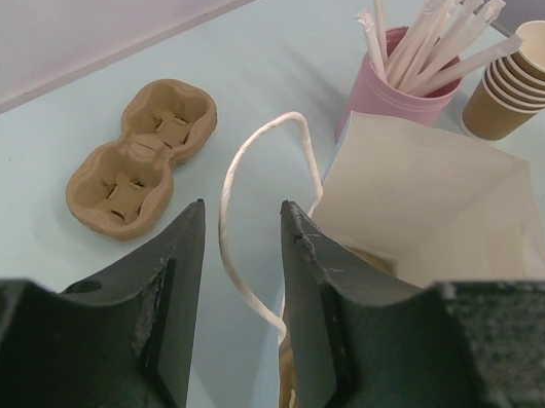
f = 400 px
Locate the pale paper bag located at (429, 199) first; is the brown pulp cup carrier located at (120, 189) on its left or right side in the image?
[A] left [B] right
[A]
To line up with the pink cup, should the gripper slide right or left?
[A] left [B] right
[B]
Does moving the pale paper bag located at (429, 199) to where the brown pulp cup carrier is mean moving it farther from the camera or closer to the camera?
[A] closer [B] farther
[B]
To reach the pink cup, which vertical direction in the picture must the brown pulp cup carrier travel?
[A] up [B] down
[A]
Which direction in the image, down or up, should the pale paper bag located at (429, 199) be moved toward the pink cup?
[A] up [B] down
[A]
